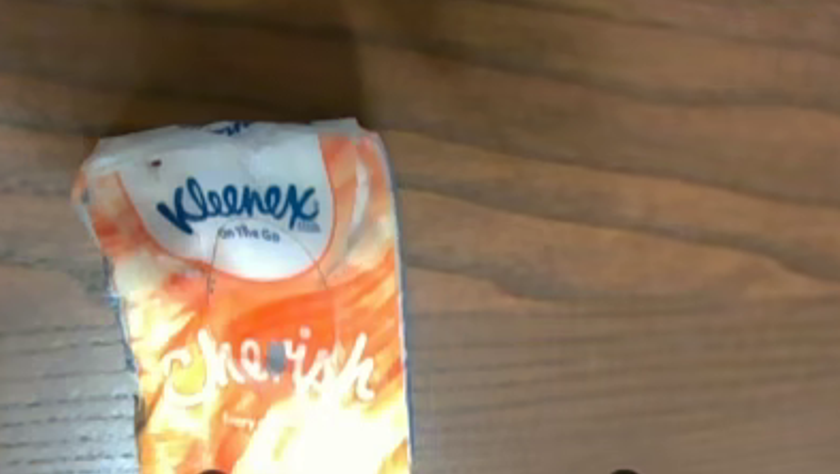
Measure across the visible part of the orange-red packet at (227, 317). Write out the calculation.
Actual size ≈ 4.9 cm
Edges: (126, 334), (400, 289)
Size in pixels = √((400 − 126)² + (334 − 289)²) = 278 px
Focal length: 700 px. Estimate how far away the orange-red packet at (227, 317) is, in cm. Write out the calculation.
Depth = focal length × actual size / size in pixels = 700 × 4.9 / 278 = 12.3 cm
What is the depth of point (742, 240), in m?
0.188
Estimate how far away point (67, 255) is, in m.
0.140
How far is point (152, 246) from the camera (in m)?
0.117
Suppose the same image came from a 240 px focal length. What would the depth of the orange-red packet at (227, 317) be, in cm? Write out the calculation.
Depth = focal length × actual size / size in pixels = 240 × 4.9 / 278 = 4.2 cm
